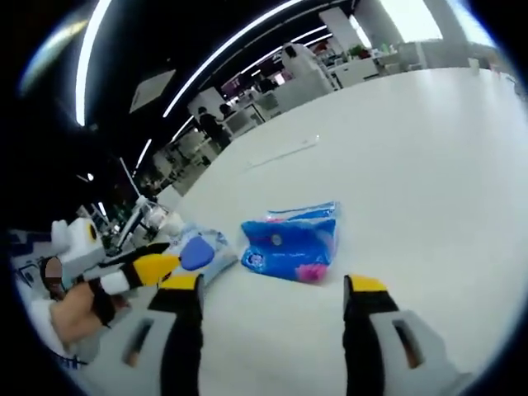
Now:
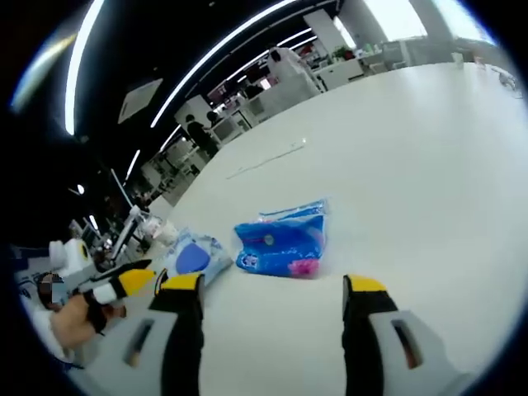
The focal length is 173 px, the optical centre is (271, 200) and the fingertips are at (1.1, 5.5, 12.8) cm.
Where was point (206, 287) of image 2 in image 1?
[207, 286]
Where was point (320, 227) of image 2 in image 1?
[331, 231]
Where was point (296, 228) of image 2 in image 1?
[306, 230]
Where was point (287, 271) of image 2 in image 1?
[294, 274]
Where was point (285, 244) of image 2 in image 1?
[293, 246]
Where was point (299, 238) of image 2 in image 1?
[309, 241]
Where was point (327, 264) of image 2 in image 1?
[335, 270]
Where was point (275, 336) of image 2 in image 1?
[276, 340]
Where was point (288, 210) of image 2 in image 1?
[298, 210]
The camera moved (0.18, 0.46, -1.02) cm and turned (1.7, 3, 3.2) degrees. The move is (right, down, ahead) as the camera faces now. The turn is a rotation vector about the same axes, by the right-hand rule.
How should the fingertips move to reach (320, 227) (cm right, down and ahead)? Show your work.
In image 1: (331, 231)
Lens distortion: small
Without the rotation = (331, 231) rotated by (-1.7, -3, -3.2) degrees = (323, 233)
Shift in y = 233 − 227 = 6 px, too small to triangulate
Depth by eye ≈ 18.8 cm
Right of the camera ≈ 5.6 cm
Down from the camera ≈ 3.0 cm
Offset = (right, down, depth) − fingertips = (5.6, 3.0, 18.8) − (1.1, 5.5, 12.8) = (4.5, -2.5, 6.0) cm
Between the fingers? no
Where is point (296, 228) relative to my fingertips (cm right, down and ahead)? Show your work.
In image 1: (306, 230)
Lens distortion: small
Without the rotation = (306, 230) rotated by (-1.7, -3, -3.2) degrees = (299, 233)
Shift in y = 233 − 228 = 5 px, too small to triangulate
Depth by eye ≈ 21.1 cm
Right of the camera ≈ 3.2 cm
Down from the camera ≈ 3.4 cm
Offset = (right, down, depth) − fingertips = (3.2, 3.4, 21.1) − (1.1, 5.5, 12.8) = (2.1, -2.1, 8.3) cm
Between the fingers? no
